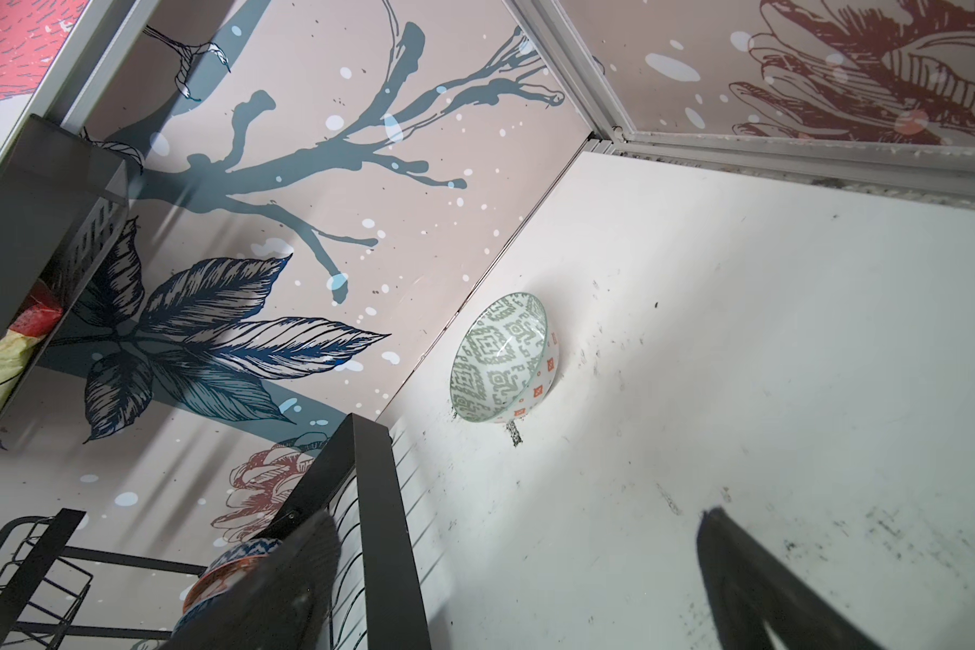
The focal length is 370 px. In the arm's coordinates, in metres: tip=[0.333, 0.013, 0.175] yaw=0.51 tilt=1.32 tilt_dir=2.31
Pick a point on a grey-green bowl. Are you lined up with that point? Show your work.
Grey-green bowl: pixel (501, 361)
Spot straight below the gripper: (727, 606)
Gap right in the picture ≈ -0.140 m
Gap up in the picture ≈ 0.205 m
Picture right, in the arm's axes = (cos(yaw), sin(yaw)) = (cos(0.51), sin(0.51)) = (0.873, 0.488)
Picture up, in the arm's axes = (-sin(yaw), cos(yaw)) = (-0.488, 0.873)
Move = gap right * picture right + gap up * picture up = -0.140 * (0.873, 0.488) + 0.205 * (-0.488, 0.873) = (-0.222, 0.111) m
Target = tip + move = (0.333, 0.013) + (-0.222, 0.111) = (0.111, 0.124) m
Length of the move = sqrt((-0.222)^2 + 0.111^2) = 0.248 m
Lined up (within 0.02 m)? 0.248 >= 0.02, so no
